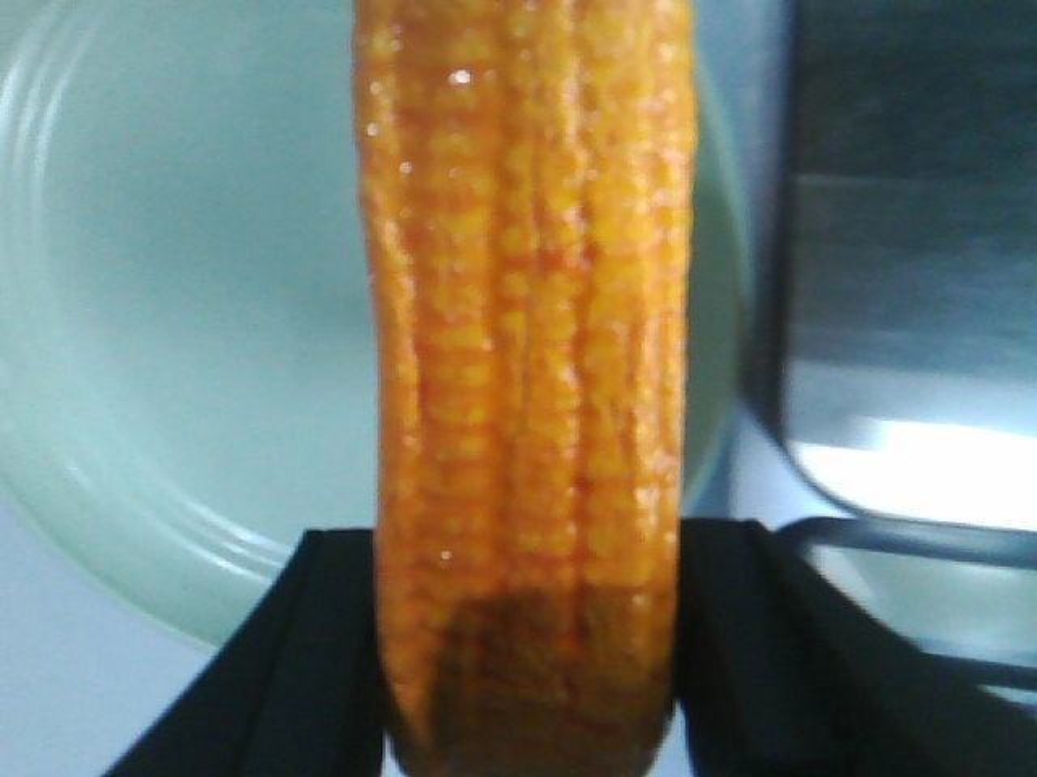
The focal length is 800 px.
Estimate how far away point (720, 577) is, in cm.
9.2
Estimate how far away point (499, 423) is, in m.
0.082
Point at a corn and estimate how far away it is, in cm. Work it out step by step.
Pixel: (527, 125)
Endpoints: (381, 388), (682, 388)
Span in the image = 682 − 381 = 301 px
Actual span ≈ 3.2 cm
Distance from the camera = focal length × actual span ÷ span in the image = 800 × 3.2 ÷ 301 = 8.5 cm
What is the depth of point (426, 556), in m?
0.085
